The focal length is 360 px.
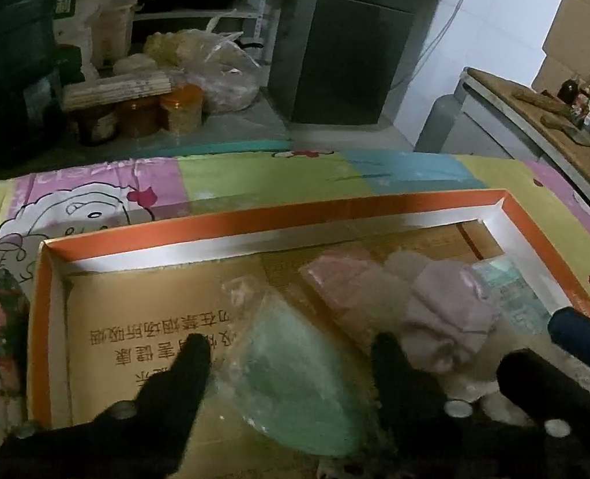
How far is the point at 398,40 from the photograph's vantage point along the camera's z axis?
162.8cm

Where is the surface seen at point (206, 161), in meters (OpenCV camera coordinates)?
(-0.062, -0.055, 0.238)

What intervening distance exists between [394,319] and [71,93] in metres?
0.781

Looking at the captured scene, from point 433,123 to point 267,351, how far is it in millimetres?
1463

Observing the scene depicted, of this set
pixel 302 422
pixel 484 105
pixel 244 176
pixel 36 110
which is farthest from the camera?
pixel 484 105

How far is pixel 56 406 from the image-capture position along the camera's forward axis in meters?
0.100

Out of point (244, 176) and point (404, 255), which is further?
point (244, 176)

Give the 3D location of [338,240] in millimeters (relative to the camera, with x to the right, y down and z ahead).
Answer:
(25, 0, 198)

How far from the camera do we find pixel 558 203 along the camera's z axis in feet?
1.034

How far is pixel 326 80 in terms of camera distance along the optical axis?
5.546 feet

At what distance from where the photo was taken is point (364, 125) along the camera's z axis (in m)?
2.037

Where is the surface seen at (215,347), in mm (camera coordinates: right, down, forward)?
(-34, 46, 145)

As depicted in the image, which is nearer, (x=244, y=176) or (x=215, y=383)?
(x=215, y=383)

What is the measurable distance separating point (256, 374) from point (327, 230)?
0.099 metres

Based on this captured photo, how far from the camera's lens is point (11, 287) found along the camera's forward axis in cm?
9.9

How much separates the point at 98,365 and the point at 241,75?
798mm

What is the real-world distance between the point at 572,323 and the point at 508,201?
13.5 cm

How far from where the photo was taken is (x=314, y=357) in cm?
11.0

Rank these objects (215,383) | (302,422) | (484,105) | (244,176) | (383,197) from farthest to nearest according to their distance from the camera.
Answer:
(484,105) > (244,176) > (383,197) > (215,383) > (302,422)

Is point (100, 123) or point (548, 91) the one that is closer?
point (100, 123)

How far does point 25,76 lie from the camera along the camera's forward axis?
0.511 meters

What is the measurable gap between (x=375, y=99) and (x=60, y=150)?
5.646 ft

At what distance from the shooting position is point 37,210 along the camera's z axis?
0.585ft
